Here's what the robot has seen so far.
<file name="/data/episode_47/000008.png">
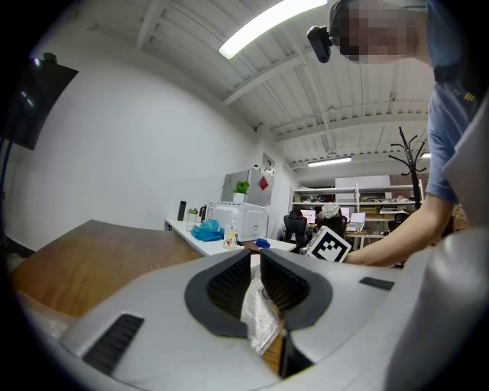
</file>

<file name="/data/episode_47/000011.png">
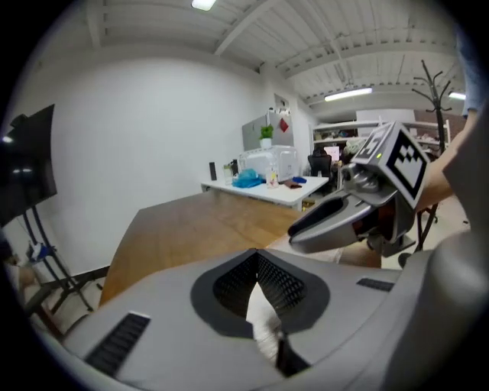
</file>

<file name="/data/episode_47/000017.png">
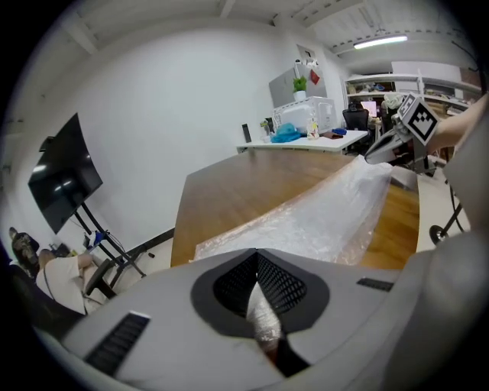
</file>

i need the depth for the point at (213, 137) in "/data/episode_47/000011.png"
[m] 1.26 m.
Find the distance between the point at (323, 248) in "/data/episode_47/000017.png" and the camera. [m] 0.13 m.
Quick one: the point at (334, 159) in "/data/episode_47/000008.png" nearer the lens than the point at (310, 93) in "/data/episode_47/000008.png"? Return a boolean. False
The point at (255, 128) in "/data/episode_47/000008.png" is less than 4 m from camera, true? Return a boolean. True
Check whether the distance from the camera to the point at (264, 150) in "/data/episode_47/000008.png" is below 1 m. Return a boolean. False
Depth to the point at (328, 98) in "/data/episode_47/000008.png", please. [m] 1.36 m.
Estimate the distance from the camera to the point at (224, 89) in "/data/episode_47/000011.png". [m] 1.21 m.
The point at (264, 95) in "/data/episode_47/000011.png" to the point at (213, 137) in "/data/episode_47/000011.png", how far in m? 1.29 m.
